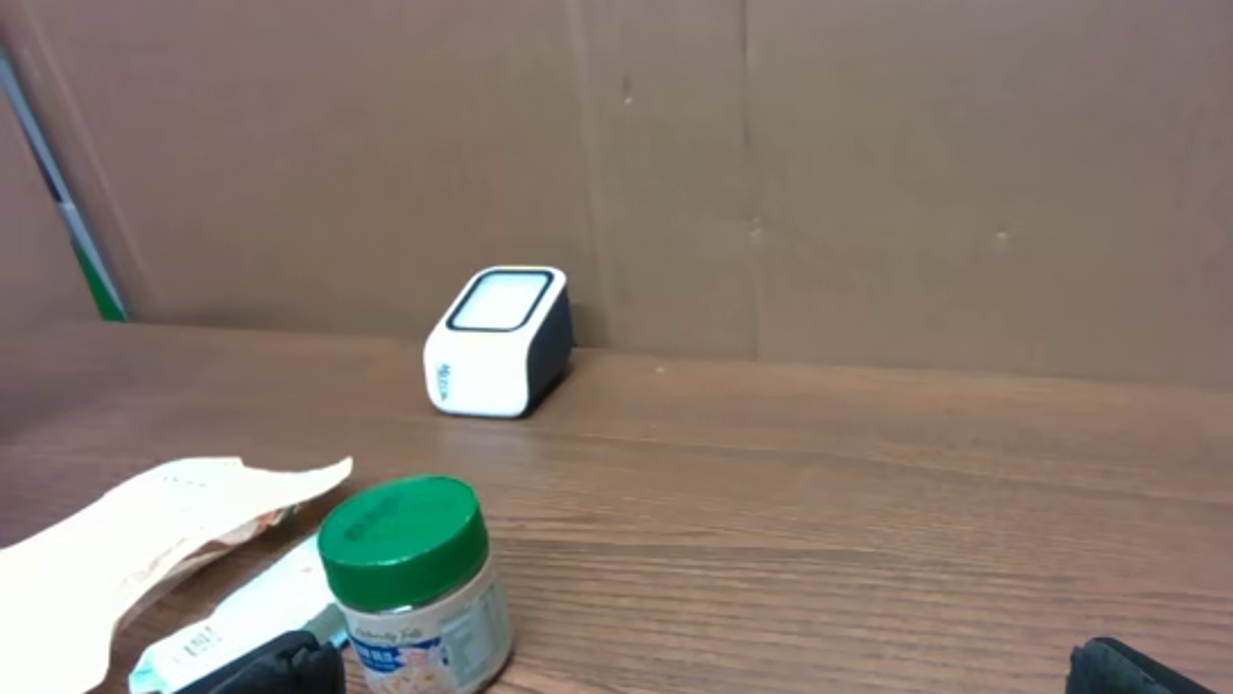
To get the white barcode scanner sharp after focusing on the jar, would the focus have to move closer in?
no
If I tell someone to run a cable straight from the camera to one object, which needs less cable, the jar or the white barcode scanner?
the jar
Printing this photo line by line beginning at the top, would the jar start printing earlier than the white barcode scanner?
no
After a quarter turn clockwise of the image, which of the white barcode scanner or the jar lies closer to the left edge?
the jar
